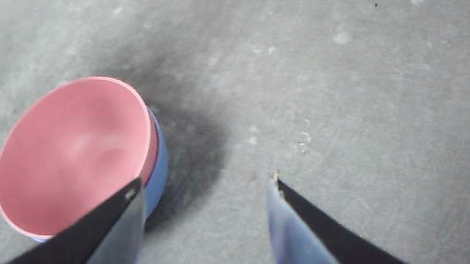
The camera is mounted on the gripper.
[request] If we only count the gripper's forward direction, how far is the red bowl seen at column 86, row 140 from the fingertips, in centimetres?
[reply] 28
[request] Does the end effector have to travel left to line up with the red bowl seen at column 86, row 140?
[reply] Yes.
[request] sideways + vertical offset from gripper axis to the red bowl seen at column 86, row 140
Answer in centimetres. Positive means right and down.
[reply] -12, 12
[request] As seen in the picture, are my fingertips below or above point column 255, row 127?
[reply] Below.
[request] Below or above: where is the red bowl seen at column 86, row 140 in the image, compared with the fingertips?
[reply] Above.
